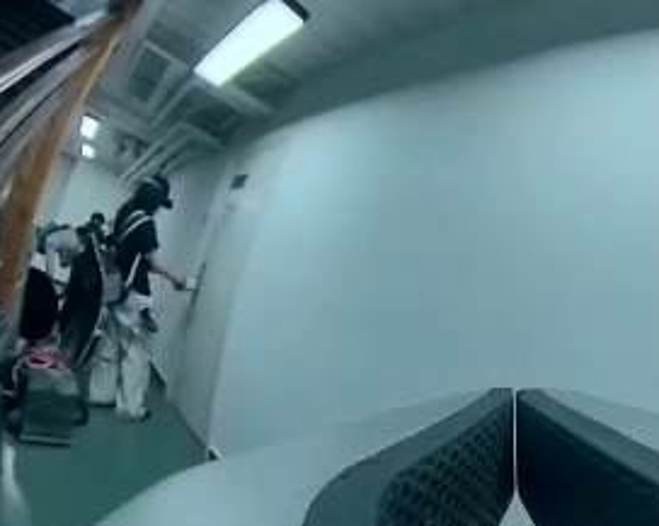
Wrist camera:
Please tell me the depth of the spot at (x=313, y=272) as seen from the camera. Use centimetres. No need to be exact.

178

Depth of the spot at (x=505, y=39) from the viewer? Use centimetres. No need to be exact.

121

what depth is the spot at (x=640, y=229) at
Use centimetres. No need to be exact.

67

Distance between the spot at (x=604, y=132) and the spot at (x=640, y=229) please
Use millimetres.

336

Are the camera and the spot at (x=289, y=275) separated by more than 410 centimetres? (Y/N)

N.

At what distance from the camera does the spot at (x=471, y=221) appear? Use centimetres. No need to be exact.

113

